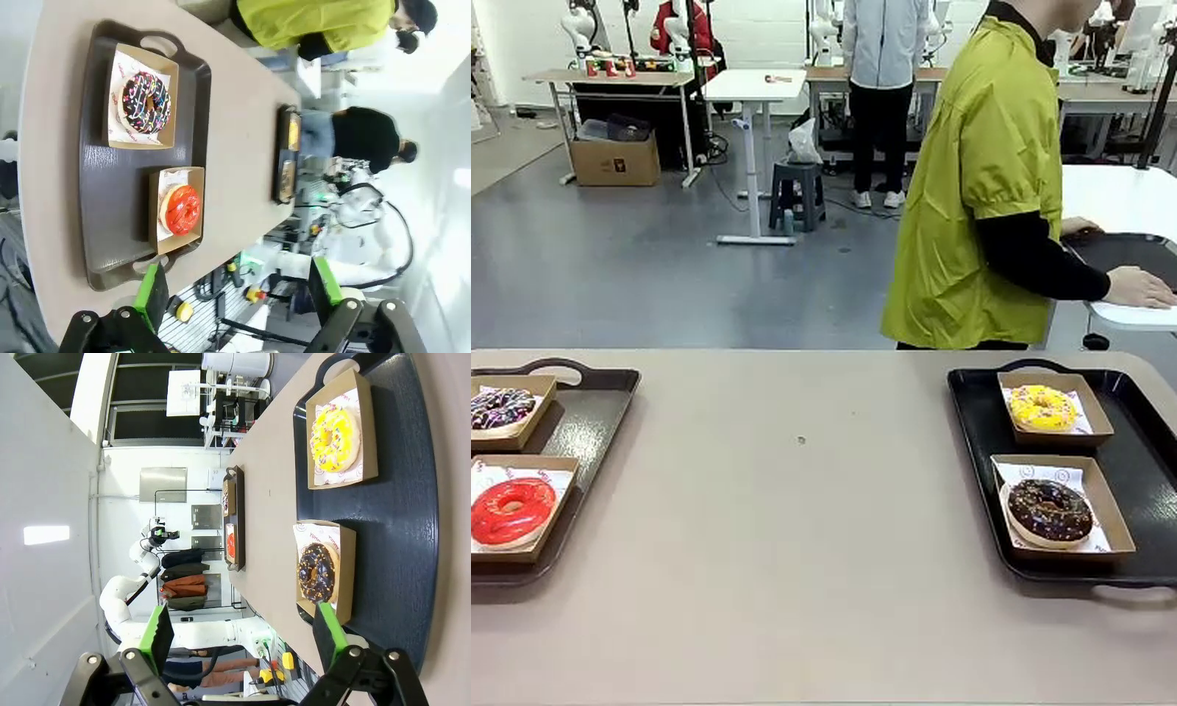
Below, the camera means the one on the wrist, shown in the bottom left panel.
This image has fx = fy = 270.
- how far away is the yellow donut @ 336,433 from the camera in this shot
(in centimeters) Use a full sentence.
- The range from the camera to the yellow donut @ 336,433 is 31 centimeters.
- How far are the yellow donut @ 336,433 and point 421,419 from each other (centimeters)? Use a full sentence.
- The actual distance between the yellow donut @ 336,433 and point 421,419 is close to 12 centimeters.
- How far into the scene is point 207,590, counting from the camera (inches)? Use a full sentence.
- The z-distance from the camera to point 207,590 is 168 inches.
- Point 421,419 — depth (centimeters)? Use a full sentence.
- In camera coordinates, point 421,419 has a depth of 20 centimeters.
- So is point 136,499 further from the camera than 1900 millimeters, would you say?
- Yes
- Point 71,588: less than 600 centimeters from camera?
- Yes
